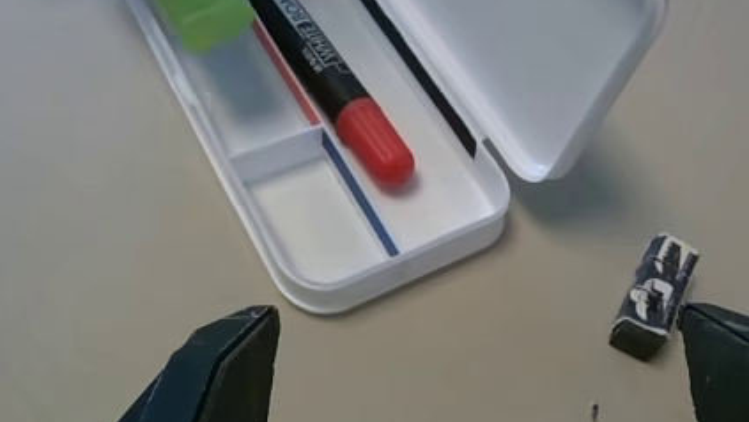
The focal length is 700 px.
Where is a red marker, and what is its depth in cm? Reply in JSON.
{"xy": [363, 130], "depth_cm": 24.9}
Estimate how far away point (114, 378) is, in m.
0.207
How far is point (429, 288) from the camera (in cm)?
23.7
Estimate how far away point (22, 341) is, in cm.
21.0
